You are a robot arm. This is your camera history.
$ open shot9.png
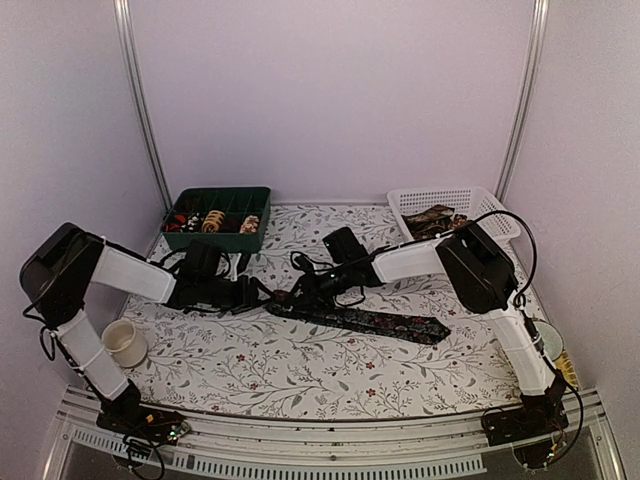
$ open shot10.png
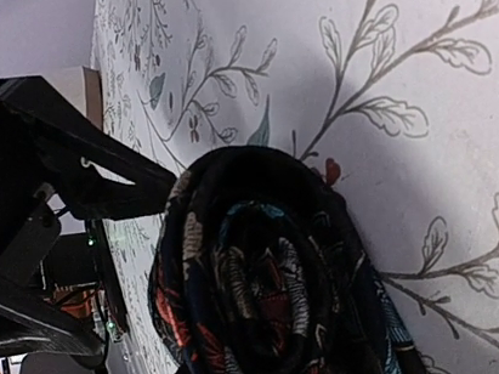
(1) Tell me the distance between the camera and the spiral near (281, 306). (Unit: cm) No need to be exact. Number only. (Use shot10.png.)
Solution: 8
